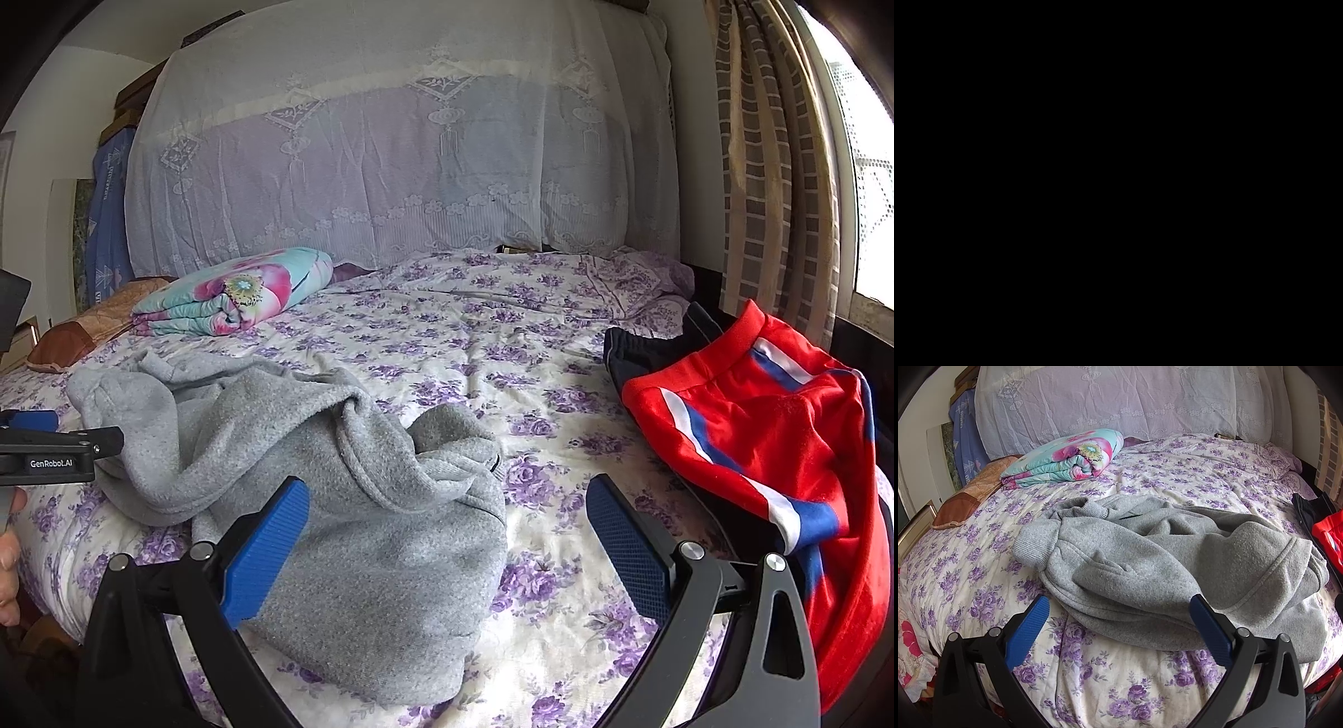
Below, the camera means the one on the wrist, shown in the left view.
- the point at (340,244) further from lens than the point at (269,476)
1. Yes
2. No
- 1
- Measure the straight-line distance from the point at (352,507) to the point at (232,216).
1. 473 mm
2. 728 mm
3. 1122 mm
4. 307 mm
- 3
- How far is it from the point at (421,624) over to the point at (224,214)?
1. 808 mm
2. 1805 mm
3. 1207 mm
4. 2697 mm
- 3
- What is the distance between the camera and the point at (224,214)?
1. 478 mm
2. 842 mm
- 2
- Please report the distance between the lens and the point at (177,463).
1. 583 mm
2. 108 mm
3. 190 mm
4. 332 mm
- 3
